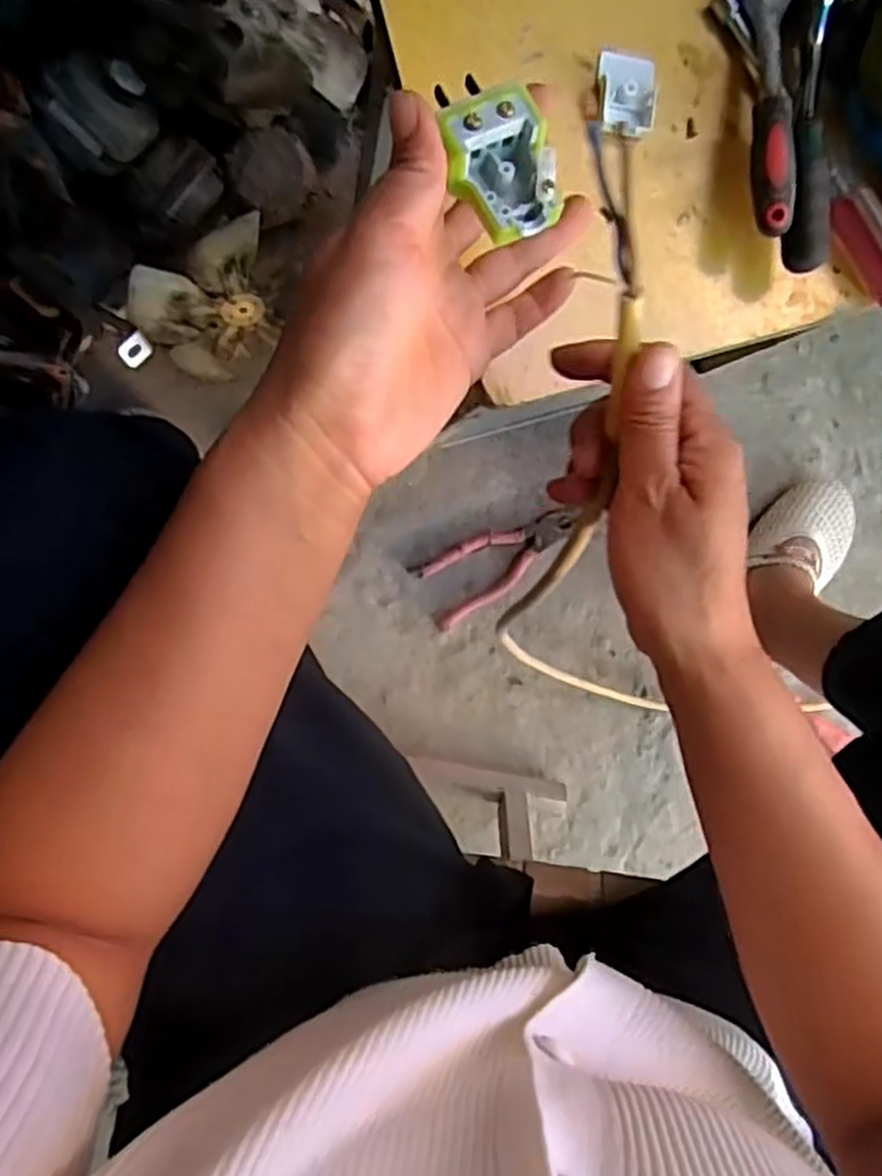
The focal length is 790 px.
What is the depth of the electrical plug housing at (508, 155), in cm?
27.1
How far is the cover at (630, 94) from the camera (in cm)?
38.6
